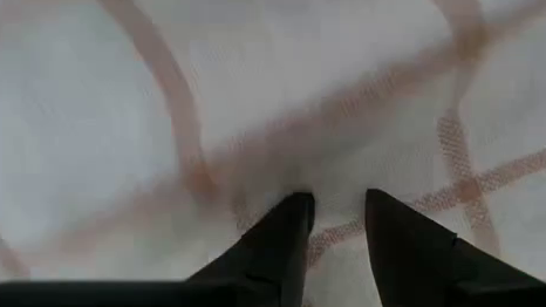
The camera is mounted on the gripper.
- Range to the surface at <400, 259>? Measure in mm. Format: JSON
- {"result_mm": 78}
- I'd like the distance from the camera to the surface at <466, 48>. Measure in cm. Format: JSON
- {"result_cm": 9.4}
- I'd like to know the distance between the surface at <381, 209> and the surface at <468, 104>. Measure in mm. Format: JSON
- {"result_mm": 40}
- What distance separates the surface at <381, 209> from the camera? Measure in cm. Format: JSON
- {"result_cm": 8.9}
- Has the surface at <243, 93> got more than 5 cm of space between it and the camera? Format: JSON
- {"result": true}
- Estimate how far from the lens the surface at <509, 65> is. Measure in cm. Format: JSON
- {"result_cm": 9.6}
